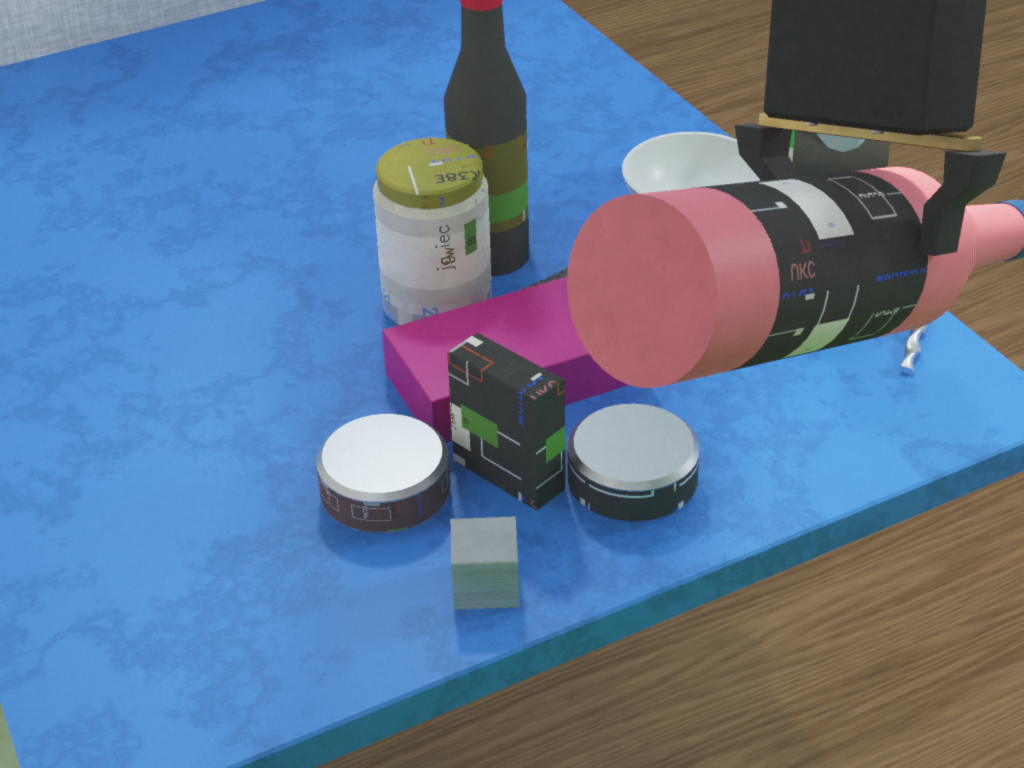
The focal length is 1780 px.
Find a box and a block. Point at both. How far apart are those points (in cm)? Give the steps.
Box: at (507, 420), depth ≈ 111.7 cm
Block: at (484, 563), depth ≈ 105.3 cm
Offset across the image ≈ 8.4 cm
Depth offset = 111.7 - 105.3 = 6.4 cm
Total distance = √(offset across the image² + depth offset²) = √(8.4² + 6.4²) = 10.6 cm
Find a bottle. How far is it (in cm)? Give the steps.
Pixel: (768, 270)
Opposite edges: (788, 178), (807, 353)
Size in pixels = √((807 - 788)² + (353 - 178)²) = 176 px
Physical size ≈ 7.3 cm
Distance from the camera = focal length × physical size / size in pixels = 1780 × 7.3 / 176 = 73.8 cm
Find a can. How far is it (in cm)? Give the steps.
Pixel: (633, 463)
Opposite edges: (567, 463), (698, 463)
Size in pixels = 698 - 567 = 131 px
Physical size ≈ 8.3 cm
Distance from the camera = focal length × physical size / size in pixels = 1780 × 8.3 / 131 = 112.8 cm
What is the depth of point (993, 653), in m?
2.098
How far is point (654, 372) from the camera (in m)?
0.693
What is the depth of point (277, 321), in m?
1.311
